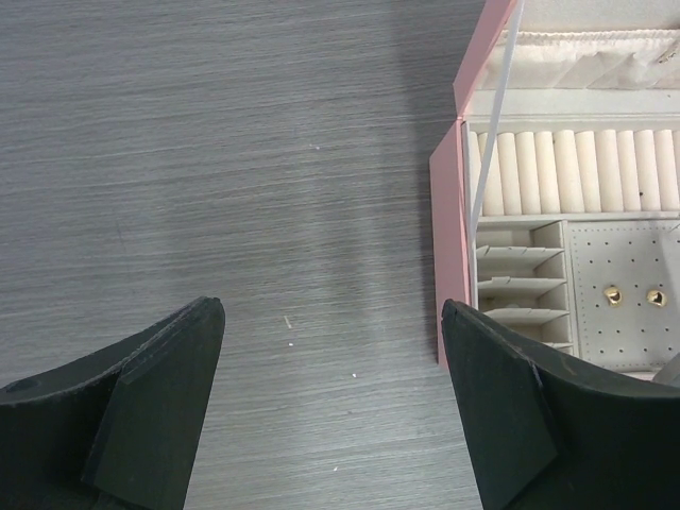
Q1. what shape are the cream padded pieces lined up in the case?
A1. they're long, rounded rolls, a bit like little cylinders.

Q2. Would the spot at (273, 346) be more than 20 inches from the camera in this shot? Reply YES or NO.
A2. NO

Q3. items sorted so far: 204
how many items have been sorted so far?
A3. 204 items have been sorted so far.

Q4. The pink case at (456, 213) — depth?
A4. Roughly 10.8 inches

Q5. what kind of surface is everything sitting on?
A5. it's a grey surface with a streaky wood-grain look.

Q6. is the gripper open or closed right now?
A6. the gripper is open, with a wide gap between its two fingers.

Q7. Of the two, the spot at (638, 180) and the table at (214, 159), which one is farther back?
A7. The table at (214, 159)

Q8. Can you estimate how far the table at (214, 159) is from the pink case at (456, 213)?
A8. Roughly 7.9 inches

